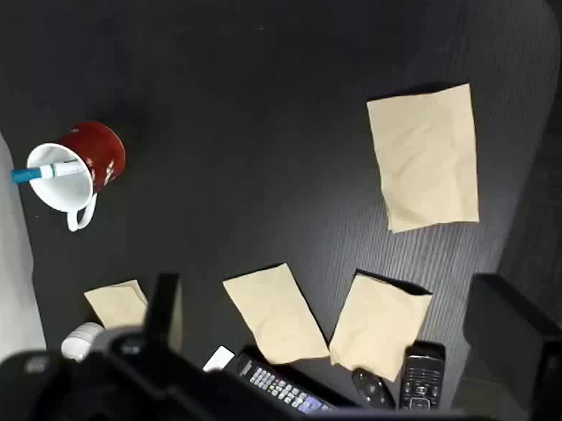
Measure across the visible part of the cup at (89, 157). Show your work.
True span ≈ 12.9 cm
Opposite edges: (44, 202), (115, 134)
Span in pixels = √((115 − 44)² + (202 − 134)²) = 98 px
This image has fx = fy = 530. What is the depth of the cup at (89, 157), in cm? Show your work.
Depth = focal length × true span ÷ span in pixels = 530 × 12.9 ÷ 98 = 69.8 cm
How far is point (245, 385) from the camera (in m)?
0.094
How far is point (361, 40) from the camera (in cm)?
57.8
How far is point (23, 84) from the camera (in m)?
0.709
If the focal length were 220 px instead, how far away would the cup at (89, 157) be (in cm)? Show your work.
Depth = focal length × true span ÷ span in pixels = 220 × 12.9 ÷ 98 = 29.0 cm
